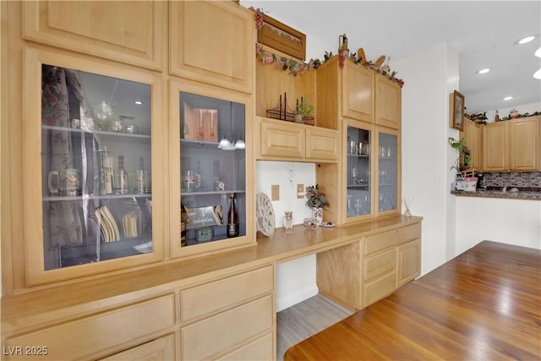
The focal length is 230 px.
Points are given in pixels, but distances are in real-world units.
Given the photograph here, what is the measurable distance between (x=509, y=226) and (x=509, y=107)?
402 centimetres

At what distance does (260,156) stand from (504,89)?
4.79m

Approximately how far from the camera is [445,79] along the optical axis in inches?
101

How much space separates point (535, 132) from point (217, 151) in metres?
5.86

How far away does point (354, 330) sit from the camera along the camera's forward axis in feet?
2.42

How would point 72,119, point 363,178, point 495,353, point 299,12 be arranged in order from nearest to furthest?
1. point 495,353
2. point 72,119
3. point 299,12
4. point 363,178

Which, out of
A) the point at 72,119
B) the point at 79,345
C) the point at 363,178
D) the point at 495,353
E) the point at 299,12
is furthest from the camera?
the point at 363,178

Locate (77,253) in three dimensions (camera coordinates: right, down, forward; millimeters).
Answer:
(-967, 364, 1136)

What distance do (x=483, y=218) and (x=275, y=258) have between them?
264cm

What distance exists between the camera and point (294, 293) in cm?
237

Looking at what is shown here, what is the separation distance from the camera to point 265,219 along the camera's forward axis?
191 centimetres

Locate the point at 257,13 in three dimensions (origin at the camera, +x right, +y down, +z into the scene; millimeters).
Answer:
(-94, -1198, 1633)

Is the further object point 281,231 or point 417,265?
point 417,265

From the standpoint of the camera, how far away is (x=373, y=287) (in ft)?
7.16

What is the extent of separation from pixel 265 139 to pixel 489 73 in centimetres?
382

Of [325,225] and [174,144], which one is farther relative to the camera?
[325,225]

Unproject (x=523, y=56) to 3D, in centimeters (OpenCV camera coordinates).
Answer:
(318, -156, 285)

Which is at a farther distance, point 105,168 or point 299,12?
point 299,12

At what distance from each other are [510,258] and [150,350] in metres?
2.05

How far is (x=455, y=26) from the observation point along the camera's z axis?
91.2 inches

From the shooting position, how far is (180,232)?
4.48ft

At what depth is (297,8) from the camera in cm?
208

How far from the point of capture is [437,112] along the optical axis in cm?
263
